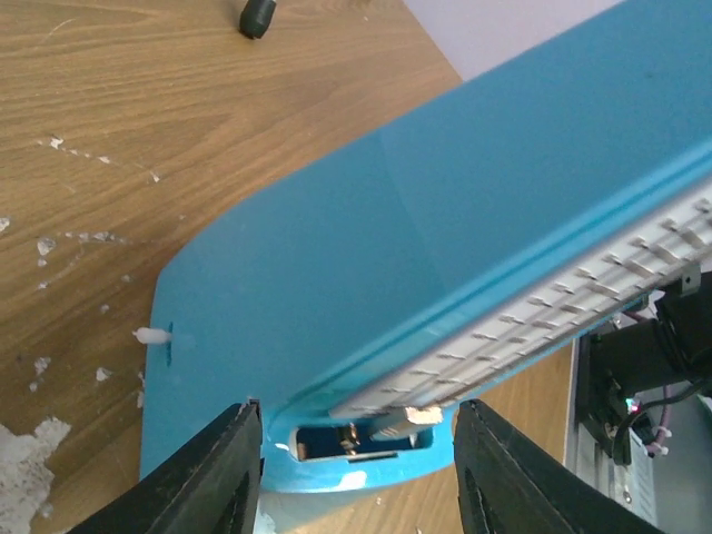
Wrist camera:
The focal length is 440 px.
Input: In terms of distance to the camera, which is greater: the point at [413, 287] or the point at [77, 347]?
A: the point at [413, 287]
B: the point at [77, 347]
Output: B
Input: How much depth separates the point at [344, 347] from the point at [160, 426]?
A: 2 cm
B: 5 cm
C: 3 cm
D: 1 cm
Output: B
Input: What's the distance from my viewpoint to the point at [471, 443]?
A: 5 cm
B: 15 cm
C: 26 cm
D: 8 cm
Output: D
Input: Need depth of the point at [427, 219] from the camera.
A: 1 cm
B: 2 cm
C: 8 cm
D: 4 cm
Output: C
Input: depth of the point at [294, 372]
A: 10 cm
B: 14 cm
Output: A
